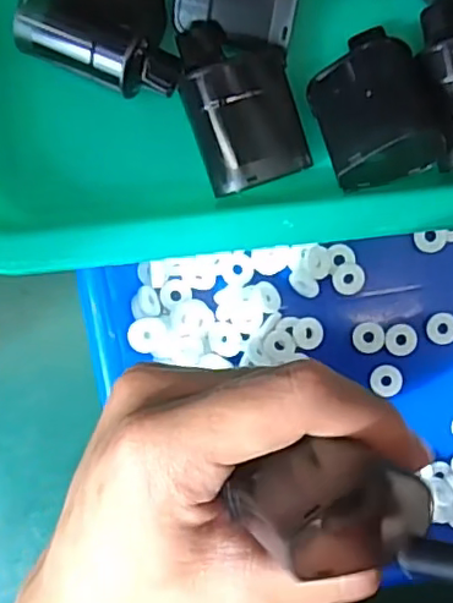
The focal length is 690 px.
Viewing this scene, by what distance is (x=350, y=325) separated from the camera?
0.292 metres

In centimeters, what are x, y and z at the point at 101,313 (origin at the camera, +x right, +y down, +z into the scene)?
(-4.9, 0.6, 28.0)

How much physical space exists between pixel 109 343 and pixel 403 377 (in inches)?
4.89

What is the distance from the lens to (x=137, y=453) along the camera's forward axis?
164 mm

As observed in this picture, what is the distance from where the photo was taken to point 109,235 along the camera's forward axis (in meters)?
0.273

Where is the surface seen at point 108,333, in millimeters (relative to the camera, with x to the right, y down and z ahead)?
(-46, 14, 281)

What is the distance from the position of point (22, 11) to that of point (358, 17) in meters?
0.118

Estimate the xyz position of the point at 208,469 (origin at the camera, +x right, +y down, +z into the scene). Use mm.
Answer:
(-4, 41, 164)

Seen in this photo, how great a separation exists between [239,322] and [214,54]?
0.336 feet

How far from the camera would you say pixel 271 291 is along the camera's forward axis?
0.963ft

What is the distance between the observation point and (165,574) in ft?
0.561

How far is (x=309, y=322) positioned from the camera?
0.957ft

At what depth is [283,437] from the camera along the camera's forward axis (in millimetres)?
163

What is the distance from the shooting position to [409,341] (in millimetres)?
290

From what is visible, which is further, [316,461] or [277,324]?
[277,324]

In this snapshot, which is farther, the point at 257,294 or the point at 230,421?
the point at 257,294

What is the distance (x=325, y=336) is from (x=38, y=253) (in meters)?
0.119

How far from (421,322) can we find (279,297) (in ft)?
0.203

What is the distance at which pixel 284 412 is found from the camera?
160 millimetres

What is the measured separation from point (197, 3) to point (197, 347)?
12.8 centimetres
